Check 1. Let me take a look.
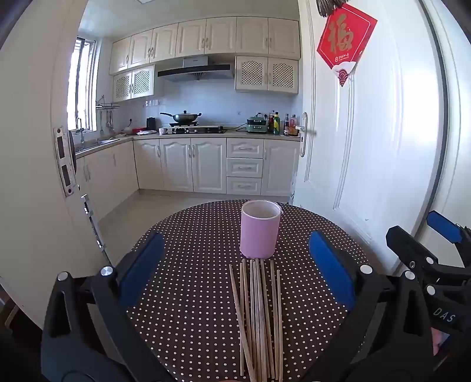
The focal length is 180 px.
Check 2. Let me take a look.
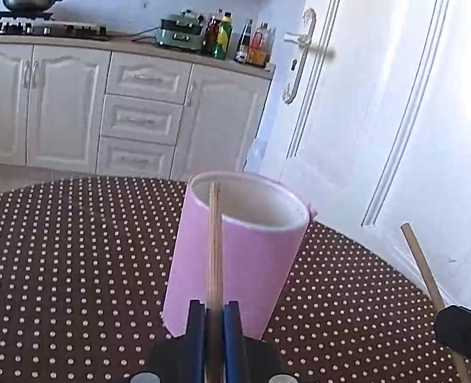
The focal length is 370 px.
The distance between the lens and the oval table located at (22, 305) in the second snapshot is 22.5 cm.
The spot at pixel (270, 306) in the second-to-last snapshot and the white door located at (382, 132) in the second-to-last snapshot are 51.9 cm apart.
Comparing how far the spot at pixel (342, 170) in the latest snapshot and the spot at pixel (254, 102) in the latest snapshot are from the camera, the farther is the spot at pixel (254, 102) in the latest snapshot.
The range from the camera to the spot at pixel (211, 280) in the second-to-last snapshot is 30.7 cm.
